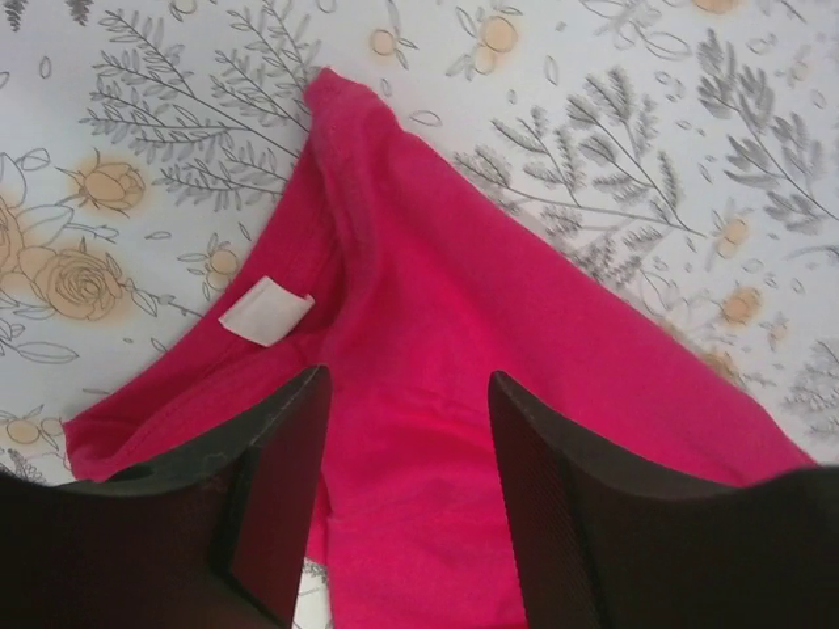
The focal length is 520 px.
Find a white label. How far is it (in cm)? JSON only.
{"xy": [269, 311], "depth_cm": 19.3}
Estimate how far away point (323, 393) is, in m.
0.14
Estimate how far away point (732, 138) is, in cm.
21.3
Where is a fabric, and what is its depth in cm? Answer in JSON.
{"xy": [435, 291], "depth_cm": 20.3}
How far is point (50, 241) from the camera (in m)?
0.18
